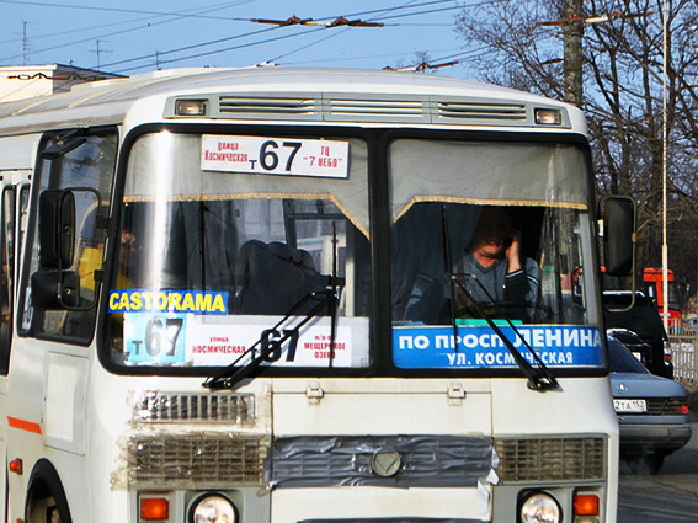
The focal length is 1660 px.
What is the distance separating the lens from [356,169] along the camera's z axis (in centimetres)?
697

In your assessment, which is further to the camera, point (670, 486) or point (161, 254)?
point (670, 486)

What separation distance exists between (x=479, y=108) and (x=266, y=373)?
152 centimetres

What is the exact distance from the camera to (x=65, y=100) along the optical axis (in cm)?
823

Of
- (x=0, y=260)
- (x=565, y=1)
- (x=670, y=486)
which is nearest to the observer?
(x=0, y=260)

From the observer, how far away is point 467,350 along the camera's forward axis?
22.8 ft

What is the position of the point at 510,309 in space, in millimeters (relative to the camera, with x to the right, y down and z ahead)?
(680, 204, 7067)

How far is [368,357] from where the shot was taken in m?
6.79

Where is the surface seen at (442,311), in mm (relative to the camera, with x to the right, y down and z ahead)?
(389, 211, 6951)

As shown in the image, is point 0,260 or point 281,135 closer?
point 281,135

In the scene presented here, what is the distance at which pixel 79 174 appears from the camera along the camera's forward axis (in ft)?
24.1

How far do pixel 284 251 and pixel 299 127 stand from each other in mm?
534

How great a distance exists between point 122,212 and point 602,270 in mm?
2199

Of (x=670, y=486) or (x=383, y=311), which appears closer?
(x=383, y=311)

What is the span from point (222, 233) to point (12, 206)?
5.83 feet

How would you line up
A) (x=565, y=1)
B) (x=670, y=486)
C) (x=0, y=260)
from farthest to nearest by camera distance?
(x=565, y=1) > (x=670, y=486) > (x=0, y=260)

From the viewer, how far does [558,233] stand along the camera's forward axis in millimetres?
7228

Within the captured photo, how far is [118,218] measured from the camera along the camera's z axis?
6783 millimetres

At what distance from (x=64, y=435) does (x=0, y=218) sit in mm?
1661

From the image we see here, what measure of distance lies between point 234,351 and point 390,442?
2.41 ft

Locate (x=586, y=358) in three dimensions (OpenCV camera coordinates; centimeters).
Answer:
(101, 42, 716)

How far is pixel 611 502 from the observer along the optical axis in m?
7.10

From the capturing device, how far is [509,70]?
47061 millimetres
